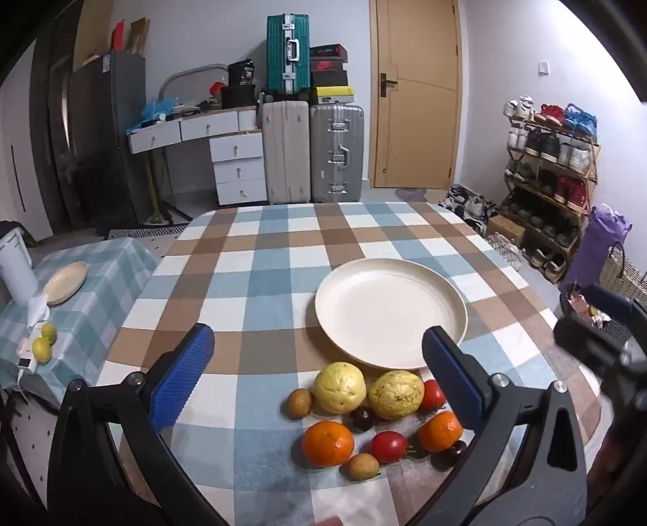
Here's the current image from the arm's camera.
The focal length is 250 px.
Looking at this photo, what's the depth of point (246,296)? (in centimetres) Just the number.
34.7
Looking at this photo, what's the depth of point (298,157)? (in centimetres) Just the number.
154.0
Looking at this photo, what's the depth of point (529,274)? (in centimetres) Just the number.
106.9
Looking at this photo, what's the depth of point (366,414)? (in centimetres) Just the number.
18.1
